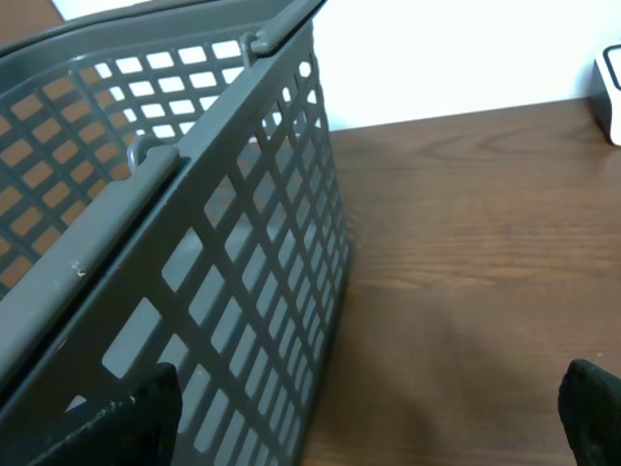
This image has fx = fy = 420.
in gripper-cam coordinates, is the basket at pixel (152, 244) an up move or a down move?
up
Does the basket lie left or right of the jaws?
left
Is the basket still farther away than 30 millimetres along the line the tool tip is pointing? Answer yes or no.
yes
